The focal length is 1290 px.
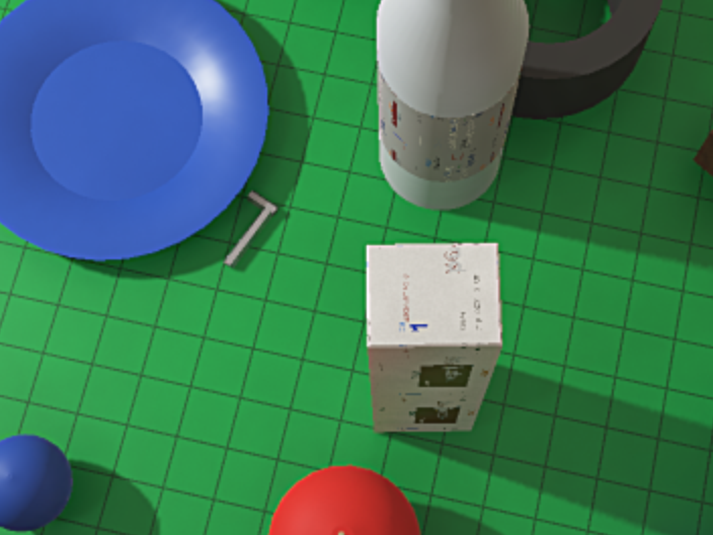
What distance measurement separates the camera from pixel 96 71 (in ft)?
2.136

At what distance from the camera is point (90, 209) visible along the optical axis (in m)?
0.627

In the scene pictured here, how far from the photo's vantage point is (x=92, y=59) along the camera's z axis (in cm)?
65.3

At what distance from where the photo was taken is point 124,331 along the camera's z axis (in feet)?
2.024

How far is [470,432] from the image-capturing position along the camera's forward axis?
1.965ft
